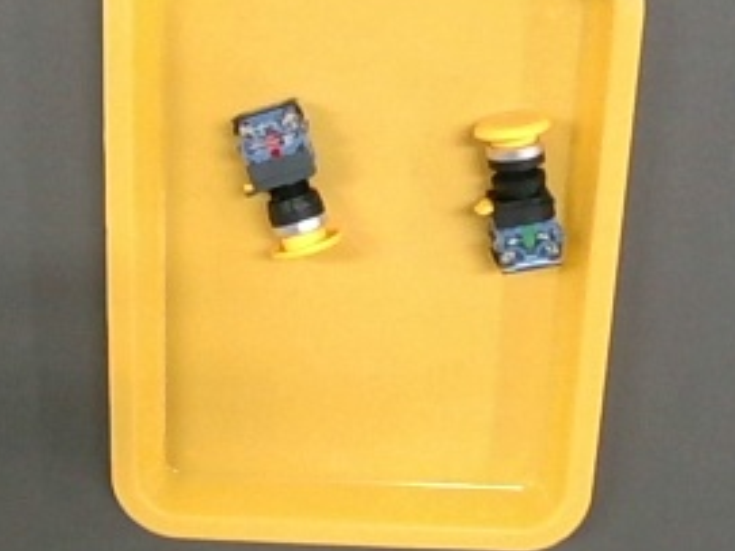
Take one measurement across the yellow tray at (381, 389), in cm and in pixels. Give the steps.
Real size ≈ 26.7 cm
Edges: (105, 225), (620, 245)
Size in pixels = √((620 − 105)² + (245 − 225)²) = 515 px
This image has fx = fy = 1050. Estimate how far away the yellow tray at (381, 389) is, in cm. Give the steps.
Distance from the camera = focal length × real size ÷ size in pixels = 1050 × 26.7 ÷ 515 = 54.4 cm
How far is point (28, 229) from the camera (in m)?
0.58
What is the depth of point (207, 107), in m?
0.56
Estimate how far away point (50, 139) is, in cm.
56.5
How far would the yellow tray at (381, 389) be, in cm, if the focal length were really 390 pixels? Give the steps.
Distance from the camera = focal length × real size ÷ size in pixels = 390 × 26.7 ÷ 515 = 20.2 cm
